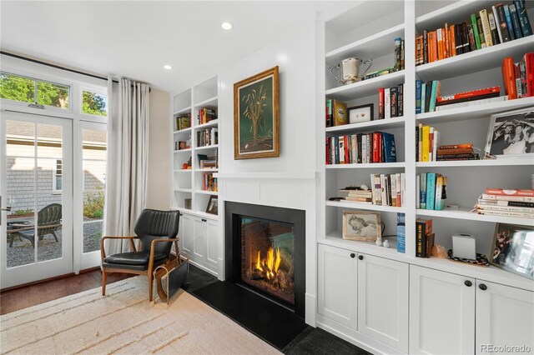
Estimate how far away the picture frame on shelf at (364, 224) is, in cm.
209.8
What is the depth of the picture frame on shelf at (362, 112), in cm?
209.4
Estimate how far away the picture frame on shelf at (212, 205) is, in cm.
350.8
